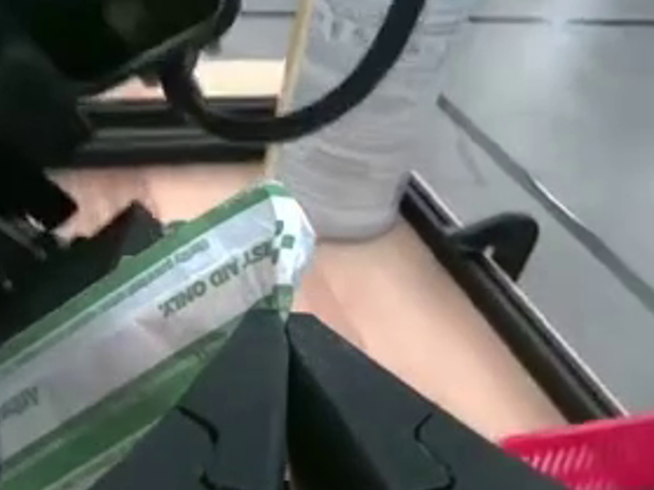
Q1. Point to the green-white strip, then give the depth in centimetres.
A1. column 141, row 338, 10 centimetres

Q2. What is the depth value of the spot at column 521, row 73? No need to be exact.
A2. Around 315 centimetres

